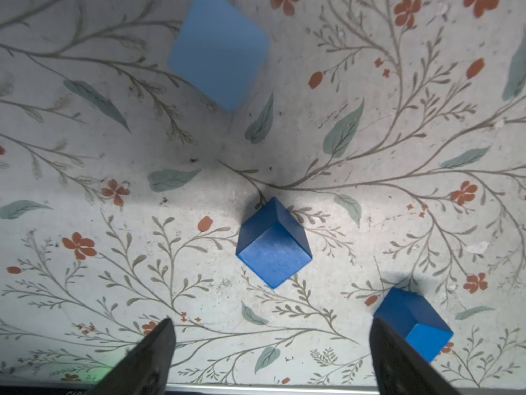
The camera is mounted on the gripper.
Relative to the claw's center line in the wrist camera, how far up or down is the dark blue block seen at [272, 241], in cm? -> It's 1.6cm up.
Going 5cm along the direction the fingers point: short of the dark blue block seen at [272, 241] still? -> No.
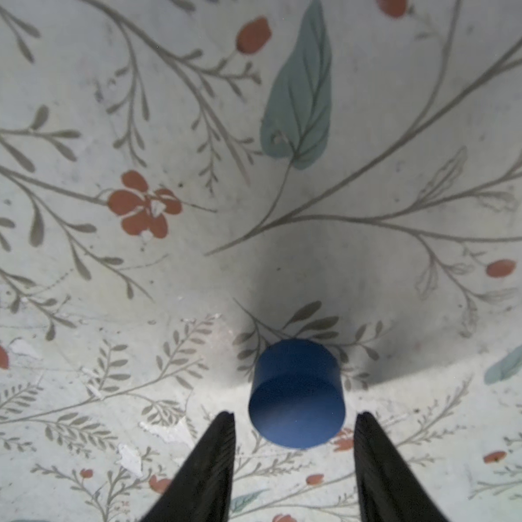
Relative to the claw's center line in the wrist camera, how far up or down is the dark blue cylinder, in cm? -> It's 1.0cm up.
